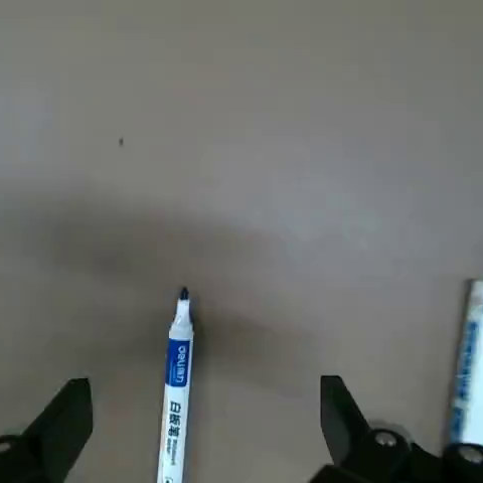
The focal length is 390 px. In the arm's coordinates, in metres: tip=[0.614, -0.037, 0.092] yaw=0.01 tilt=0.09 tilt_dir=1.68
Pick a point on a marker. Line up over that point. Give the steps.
Marker: pixel (176, 393)
Going straight down, the gripper lands at: (218, 328)
Offset right in the picture ≈ -0.024 m
Offset up in the picture ≈ -0.037 m
Picture right, in the arm's axes = (cos(yaw), sin(yaw)) = (cos(0.01), sin(0.01)) = (1.000, 0.010)
Picture up, in the arm's axes = (-sin(yaw), cos(yaw)) = (-0.010, 1.000)
Move = offset right · picture right + offset up · picture up = -0.024 · (1.000, 0.010) + (-0.037) · (-0.010, 1.000) = (-0.024, -0.037) m
Target = tip + move = (0.614, -0.037) + (-0.024, -0.037) = (0.590, -0.074) m
Length of the move = √((-0.024)² + (-0.037)²) = 0.044 m
Lined up already (within 0.02 m)? 0.044 ≥ 0.02, so no
